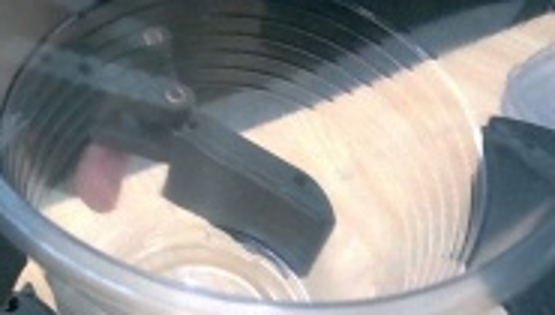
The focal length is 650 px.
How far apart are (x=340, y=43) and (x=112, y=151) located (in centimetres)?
4.9

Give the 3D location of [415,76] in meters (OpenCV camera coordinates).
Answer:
(0.022, -0.013, 0.110)

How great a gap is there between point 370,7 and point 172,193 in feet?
0.208

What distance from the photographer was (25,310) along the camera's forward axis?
0.116 metres

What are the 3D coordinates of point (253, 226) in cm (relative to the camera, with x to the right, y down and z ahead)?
(-0.6, 1.6, 15.1)

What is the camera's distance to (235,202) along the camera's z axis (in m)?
0.149

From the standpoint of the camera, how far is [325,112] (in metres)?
0.134

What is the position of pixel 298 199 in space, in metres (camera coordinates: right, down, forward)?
(0.004, 0.009, 0.137)

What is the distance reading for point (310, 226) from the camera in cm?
14.8

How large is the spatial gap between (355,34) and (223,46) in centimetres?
2.5

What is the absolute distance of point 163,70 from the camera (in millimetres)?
123

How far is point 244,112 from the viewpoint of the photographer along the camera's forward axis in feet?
0.458

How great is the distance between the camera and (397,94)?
0.116 m

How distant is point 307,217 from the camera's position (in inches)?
5.73

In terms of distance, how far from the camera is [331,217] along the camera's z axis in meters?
0.143
